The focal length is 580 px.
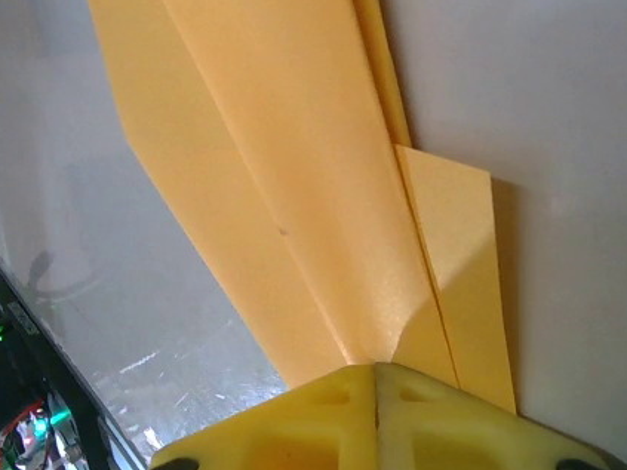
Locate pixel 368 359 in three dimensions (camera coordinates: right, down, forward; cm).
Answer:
(0.9, 2.1, 9.9)

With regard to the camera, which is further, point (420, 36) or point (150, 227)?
point (150, 227)

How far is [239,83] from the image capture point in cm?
9.9

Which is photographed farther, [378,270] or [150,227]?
[150,227]

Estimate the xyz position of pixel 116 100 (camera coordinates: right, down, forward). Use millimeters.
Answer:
(-48, -33, 146)

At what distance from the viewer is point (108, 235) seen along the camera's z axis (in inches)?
7.50

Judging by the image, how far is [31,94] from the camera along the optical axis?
0.675 ft

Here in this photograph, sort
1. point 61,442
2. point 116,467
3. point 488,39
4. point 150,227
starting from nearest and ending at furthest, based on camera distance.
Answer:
point 488,39
point 150,227
point 116,467
point 61,442

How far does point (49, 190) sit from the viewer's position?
232 millimetres

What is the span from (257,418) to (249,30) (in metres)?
0.057

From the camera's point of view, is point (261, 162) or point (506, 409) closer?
point (506, 409)

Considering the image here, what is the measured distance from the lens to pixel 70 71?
0.544ft

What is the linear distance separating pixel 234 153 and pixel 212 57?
0.018 metres

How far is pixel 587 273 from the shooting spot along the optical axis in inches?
2.31

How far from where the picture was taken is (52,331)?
0.340 metres

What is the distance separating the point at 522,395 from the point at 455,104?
0.037m

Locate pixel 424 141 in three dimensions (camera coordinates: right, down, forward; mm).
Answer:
(14, -11, 70)

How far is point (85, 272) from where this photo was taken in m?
0.231

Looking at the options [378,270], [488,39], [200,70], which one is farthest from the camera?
[200,70]

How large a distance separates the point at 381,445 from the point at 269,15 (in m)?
0.061

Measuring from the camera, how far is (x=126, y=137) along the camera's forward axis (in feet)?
0.489

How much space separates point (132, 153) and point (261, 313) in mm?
56

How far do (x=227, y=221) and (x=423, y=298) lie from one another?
0.180ft
